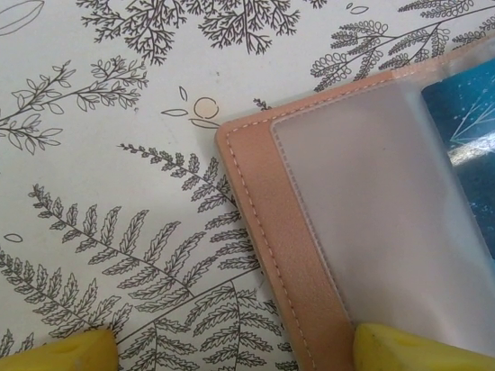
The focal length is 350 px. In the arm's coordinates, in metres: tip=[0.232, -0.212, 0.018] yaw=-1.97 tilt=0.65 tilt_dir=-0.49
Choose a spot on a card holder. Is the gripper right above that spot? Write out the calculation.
Card holder: at (297, 235)
Going straight down, the gripper lands at: (234, 342)
Gap right in the picture ≈ 0.018 m
Gap up in the picture ≈ 0.029 m
Picture right, in the arm's axes = (cos(yaw), sin(yaw)) = (cos(-1.97), sin(-1.97)) = (-0.389, -0.921)
Picture up, in the arm's axes = (-sin(yaw), cos(yaw)) = (0.921, -0.389)
Move = gap right × picture right + gap up × picture up = 0.018 × (-0.389, -0.921) + 0.029 × (0.921, -0.389) = (0.020, -0.028) m
Target = tip + move = (0.232, -0.212) + (0.020, -0.028) = (0.252, -0.240) m
Length of the move = √(0.020² + (-0.028)²) = 0.034 m
Lined up (within 0.02 m)? 0.034 ≥ 0.02, so no
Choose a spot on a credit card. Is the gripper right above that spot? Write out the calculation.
Credit card: at (477, 117)
Going straight down, the gripper lands at: (234, 342)
Gap right in the picture ≈ 0.073 m
Gap up in the picture ≈ 0.063 m
Picture right, in the arm's axes = (cos(yaw), sin(yaw)) = (cos(-1.97), sin(-1.97)) = (-0.389, -0.921)
Picture up, in the arm's axes = (-sin(yaw), cos(yaw)) = (0.921, -0.389)
Move = gap right × picture right + gap up × picture up = 0.073 × (-0.389, -0.921) + 0.063 × (0.921, -0.389) = (0.030, -0.092) m
Target = tip + move = (0.232, -0.212) + (0.030, -0.092) = (0.262, -0.304) m
Length of the move = √(0.030² + (-0.092)²) = 0.097 m
Lined up (within 0.02 m)? 0.097 ≥ 0.02, so no
